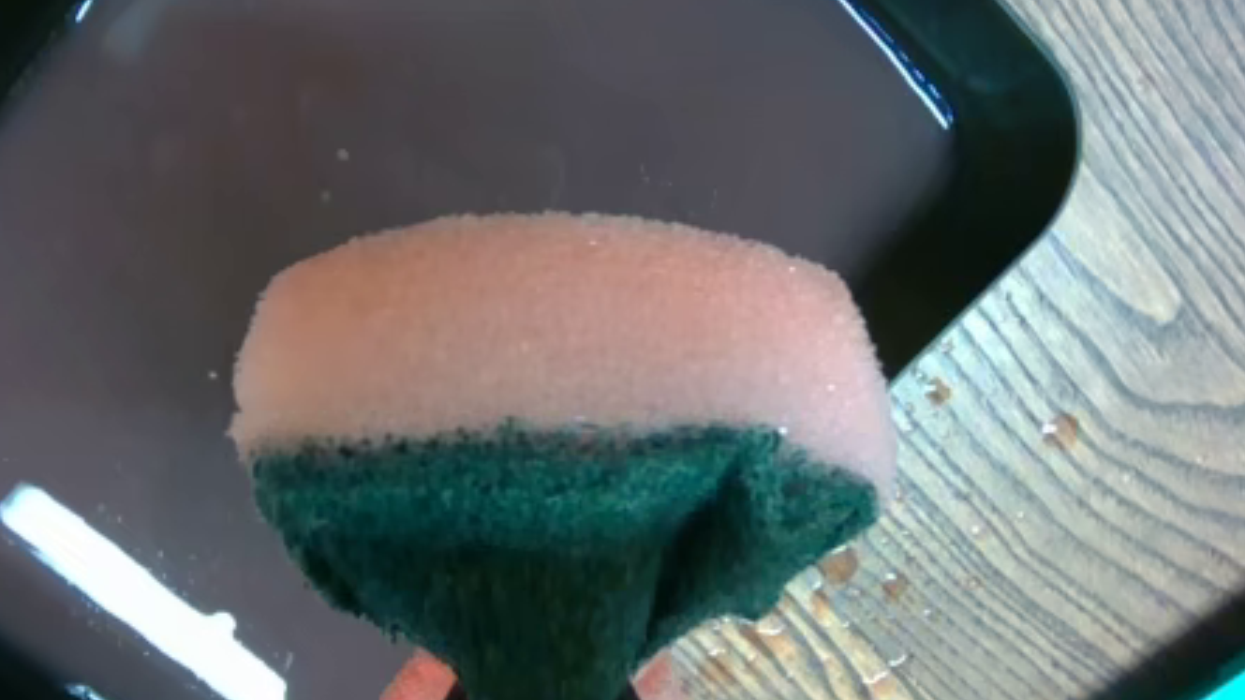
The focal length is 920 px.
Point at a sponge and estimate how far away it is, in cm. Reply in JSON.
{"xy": [566, 423], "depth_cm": 6.6}
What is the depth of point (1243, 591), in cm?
25.9
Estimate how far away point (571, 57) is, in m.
0.207
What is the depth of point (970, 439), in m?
0.241
